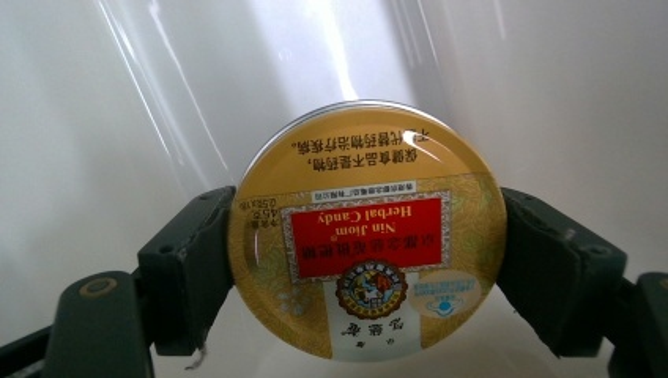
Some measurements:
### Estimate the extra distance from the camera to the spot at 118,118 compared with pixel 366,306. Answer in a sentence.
The spot at 118,118 is 8.1cm farther back.

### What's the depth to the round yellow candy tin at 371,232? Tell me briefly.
Roughly 8.2cm from the viewpoint.

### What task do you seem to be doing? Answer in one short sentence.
I seem to be picking up or placing a round tin.

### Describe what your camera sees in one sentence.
A round gold tin of Nin Jiom Herbal Candy, with a red label that appears upside down, sits between two black gripper fingers against a shiny whitish surface.

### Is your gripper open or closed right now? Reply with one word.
Open

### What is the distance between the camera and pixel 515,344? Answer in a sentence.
I'd estimate 21.8cm.

